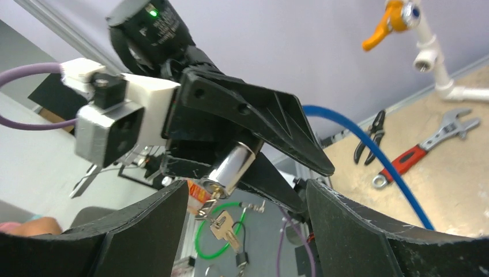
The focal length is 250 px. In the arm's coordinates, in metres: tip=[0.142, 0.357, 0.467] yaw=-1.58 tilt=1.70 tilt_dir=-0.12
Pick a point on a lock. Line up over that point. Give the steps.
Lock: at (231, 167)
Where the gripper would land: below the image
Offset right in the image ≈ -0.019 m
Offset up in the image ≈ 0.034 m
Image right, in the arm's axes = (cos(yaw), sin(yaw)) = (cos(-1.58), sin(-1.58)) = (-0.009, -1.000)
Image up, in the arm's axes = (-sin(yaw), cos(yaw)) = (1.000, -0.009)
Move = offset right * image right + offset up * image up = -0.019 * (-0.009, -1.000) + 0.034 * (1.000, -0.009) = (0.034, 0.019) m
Goal = tip + move = (0.142, 0.357) + (0.034, 0.019) = (0.176, 0.376) m
Length of the move = sqrt(0.034^2 + 0.019^2) = 0.039 m
Already lined up (within 0.02 m)? 0.039 >= 0.02, so no
